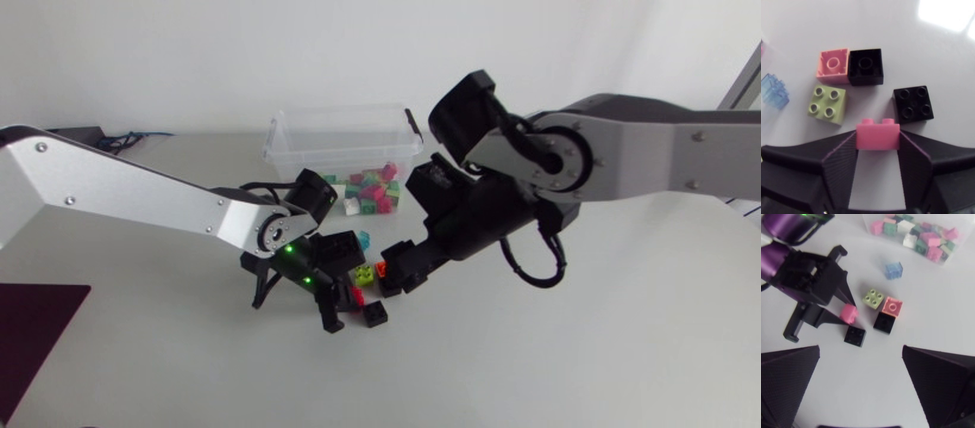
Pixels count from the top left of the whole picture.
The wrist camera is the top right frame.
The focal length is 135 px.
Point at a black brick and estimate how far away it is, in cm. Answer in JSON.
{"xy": [913, 104], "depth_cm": 11.4}
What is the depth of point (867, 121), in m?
0.10
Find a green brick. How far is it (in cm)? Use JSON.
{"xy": [827, 103], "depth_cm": 11.5}
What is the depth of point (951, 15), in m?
0.18
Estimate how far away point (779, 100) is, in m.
0.12
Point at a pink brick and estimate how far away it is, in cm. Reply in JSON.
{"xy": [877, 132], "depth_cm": 9.3}
